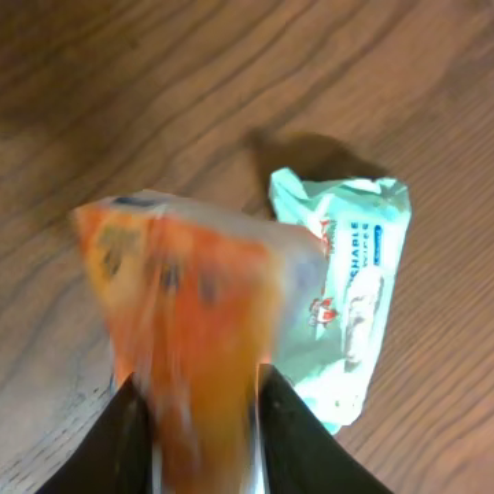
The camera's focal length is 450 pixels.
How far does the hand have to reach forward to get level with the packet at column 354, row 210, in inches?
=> Roughly 4 inches.
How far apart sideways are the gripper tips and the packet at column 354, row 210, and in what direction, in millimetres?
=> Right: 65 millimetres.
